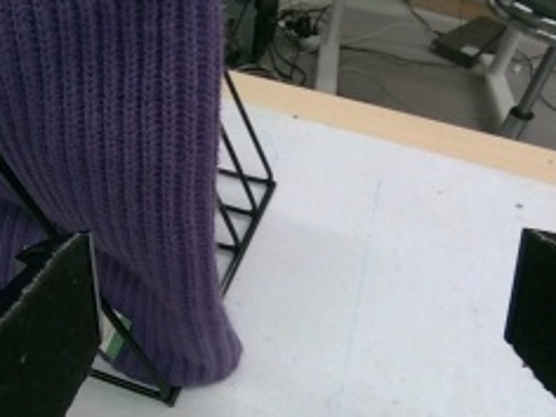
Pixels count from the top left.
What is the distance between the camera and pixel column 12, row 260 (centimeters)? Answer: Around 21.9 cm.
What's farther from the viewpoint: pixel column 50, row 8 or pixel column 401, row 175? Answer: Pixel column 401, row 175.
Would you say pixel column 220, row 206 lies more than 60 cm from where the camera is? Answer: No.
